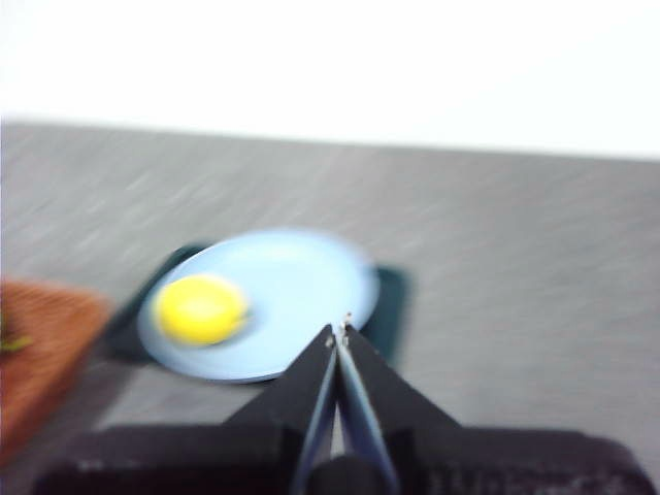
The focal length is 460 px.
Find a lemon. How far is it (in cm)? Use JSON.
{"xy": [200, 309], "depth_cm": 37.3}
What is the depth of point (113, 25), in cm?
75.3
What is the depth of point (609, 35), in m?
0.60
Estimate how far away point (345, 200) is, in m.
0.61
